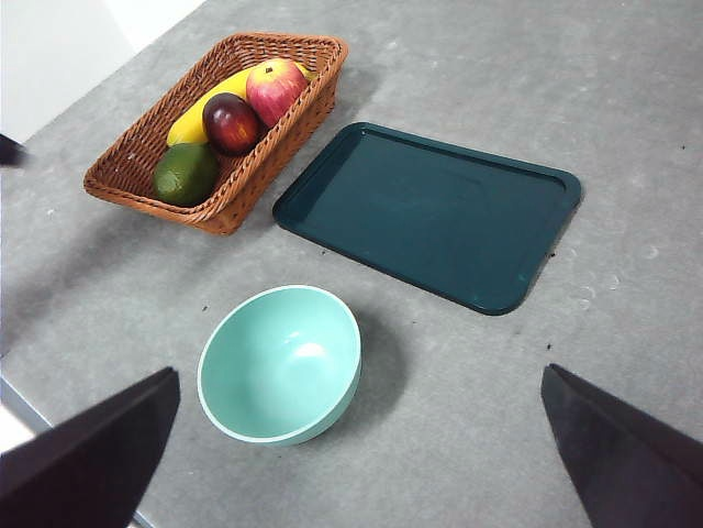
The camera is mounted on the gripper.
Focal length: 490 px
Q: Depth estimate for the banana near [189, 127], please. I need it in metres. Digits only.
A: 0.567
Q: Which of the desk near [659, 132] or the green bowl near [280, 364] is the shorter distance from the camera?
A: green bowl
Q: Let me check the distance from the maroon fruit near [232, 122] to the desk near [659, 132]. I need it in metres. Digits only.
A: 0.426
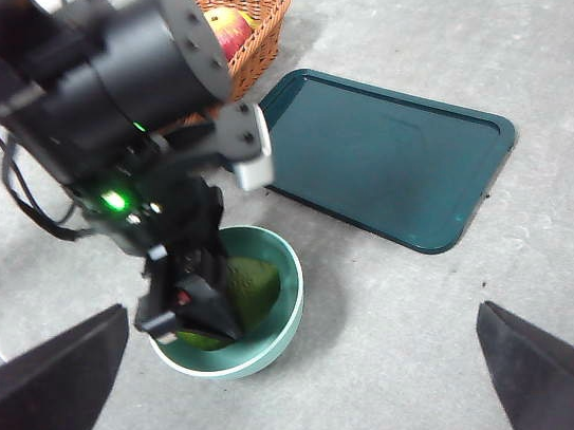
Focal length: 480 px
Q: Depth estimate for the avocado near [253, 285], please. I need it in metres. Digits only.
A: 0.343
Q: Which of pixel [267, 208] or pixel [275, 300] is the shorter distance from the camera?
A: pixel [275, 300]
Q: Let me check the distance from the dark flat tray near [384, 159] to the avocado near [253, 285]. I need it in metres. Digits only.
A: 0.194
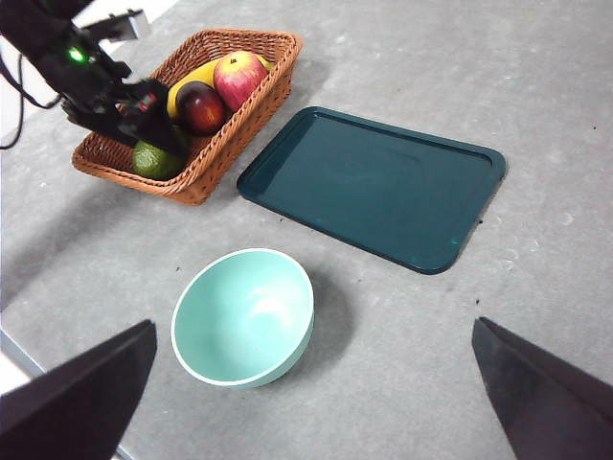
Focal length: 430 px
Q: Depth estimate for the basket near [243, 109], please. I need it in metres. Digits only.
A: 0.506
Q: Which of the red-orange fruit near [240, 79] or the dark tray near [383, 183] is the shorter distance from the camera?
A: dark tray
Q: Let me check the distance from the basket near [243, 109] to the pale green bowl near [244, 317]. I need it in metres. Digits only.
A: 0.246
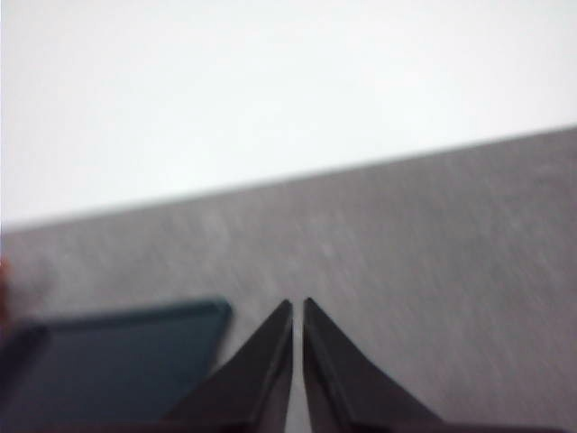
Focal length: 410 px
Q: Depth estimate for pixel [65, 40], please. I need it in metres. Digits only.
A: 0.661
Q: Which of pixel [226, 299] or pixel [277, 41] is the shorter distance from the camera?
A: pixel [226, 299]
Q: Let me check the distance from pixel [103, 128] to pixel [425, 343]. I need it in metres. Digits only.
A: 0.656
